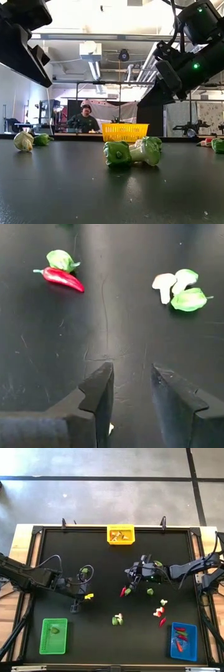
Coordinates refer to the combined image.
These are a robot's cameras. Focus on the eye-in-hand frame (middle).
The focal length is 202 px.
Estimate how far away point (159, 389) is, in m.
0.09
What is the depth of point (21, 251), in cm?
26.8
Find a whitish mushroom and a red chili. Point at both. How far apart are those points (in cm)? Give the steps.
Whitish mushroom: pixel (165, 285), depth ≈ 23.3 cm
Red chili: pixel (63, 279), depth ≈ 23.6 cm
Gap across the image ≈ 11.9 cm
Depth gap = 23.6 − 23.3 = 0.3 cm
Distance = √(gap across the image² + depth gap²) = √(11.9² + 0.3²) = 11.9 cm
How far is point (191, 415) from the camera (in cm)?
6.2
